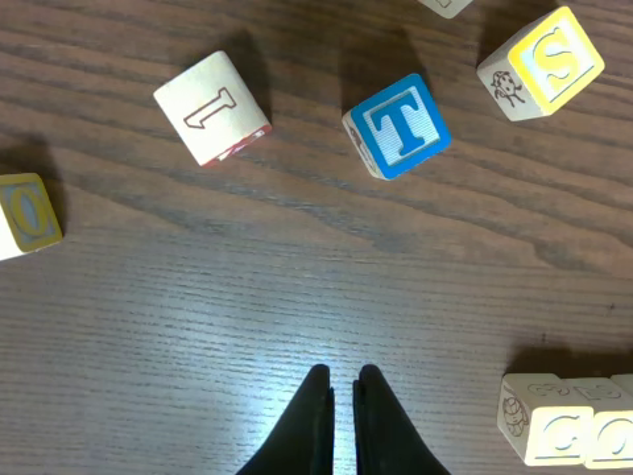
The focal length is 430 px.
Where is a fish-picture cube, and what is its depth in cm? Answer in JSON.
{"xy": [394, 124], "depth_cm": 16.0}
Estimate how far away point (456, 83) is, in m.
0.189
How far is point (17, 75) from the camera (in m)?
0.171
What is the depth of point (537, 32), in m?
0.159
